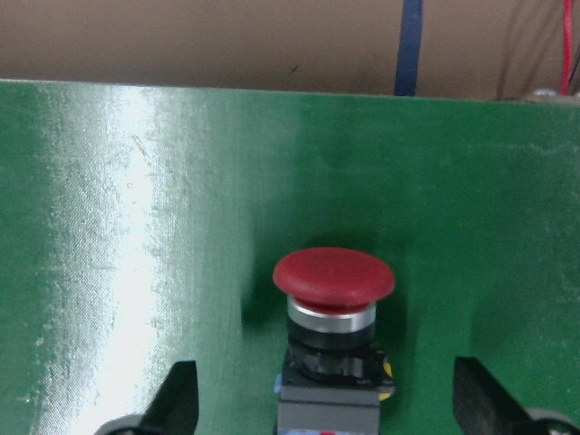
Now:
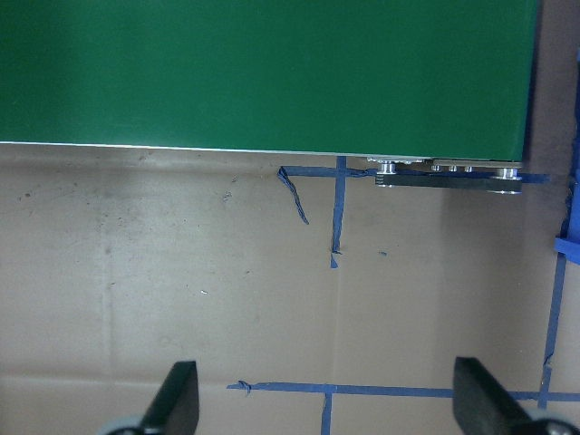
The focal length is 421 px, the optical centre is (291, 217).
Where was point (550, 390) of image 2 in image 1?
out of view
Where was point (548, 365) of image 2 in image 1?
out of view
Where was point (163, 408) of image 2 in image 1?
on the gripper
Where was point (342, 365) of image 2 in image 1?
out of view
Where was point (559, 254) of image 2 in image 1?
out of view
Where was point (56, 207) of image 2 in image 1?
out of view
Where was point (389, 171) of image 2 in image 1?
out of view
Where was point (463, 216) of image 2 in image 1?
out of view
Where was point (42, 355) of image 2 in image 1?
out of view
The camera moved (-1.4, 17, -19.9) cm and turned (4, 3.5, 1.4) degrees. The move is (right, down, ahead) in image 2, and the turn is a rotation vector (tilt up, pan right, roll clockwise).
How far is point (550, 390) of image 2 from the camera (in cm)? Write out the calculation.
Match in image 1: out of view, so can't triangulate
Depth by eye ≈ 46.6 cm
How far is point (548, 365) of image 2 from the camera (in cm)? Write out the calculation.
Match in image 1: out of view, so can't triangulate
Depth by eye ≈ 46.3 cm
